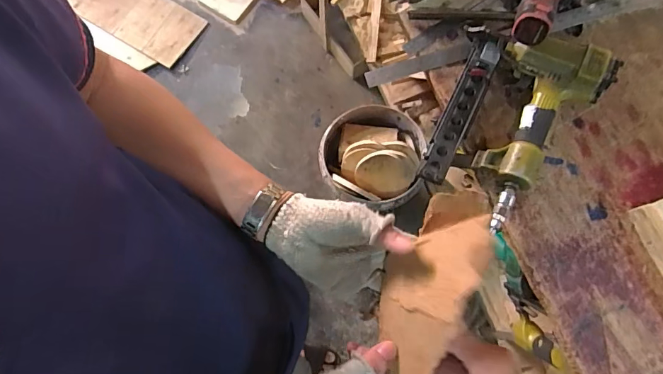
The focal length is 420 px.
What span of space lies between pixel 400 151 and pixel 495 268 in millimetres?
416

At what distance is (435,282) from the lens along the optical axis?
1.104 feet

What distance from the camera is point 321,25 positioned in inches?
57.87

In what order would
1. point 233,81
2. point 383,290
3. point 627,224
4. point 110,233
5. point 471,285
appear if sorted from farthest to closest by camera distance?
1. point 233,81
2. point 627,224
3. point 383,290
4. point 471,285
5. point 110,233

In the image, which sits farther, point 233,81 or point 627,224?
point 233,81

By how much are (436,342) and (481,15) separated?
0.596 m

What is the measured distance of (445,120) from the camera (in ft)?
2.161

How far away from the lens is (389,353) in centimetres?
34.8

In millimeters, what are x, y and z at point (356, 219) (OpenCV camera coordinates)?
(23, 29, 368)

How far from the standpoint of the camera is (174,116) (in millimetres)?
402

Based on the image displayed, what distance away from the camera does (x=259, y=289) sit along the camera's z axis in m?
0.411

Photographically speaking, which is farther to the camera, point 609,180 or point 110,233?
point 609,180

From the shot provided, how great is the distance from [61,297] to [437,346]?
255 mm

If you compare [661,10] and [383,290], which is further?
[661,10]

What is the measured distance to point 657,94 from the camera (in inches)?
26.51

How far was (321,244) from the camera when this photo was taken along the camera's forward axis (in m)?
0.385

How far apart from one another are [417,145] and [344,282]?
0.838 metres

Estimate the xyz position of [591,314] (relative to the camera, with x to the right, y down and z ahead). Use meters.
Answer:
(0.370, 0.180, 0.588)

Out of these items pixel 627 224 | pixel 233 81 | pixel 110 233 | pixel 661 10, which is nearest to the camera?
pixel 110 233

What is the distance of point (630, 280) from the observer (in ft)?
1.968

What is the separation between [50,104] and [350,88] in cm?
128.4

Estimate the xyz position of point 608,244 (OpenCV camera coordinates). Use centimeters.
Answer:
(41.1, 8.4, 61.5)

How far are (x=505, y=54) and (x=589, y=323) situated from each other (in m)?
0.417
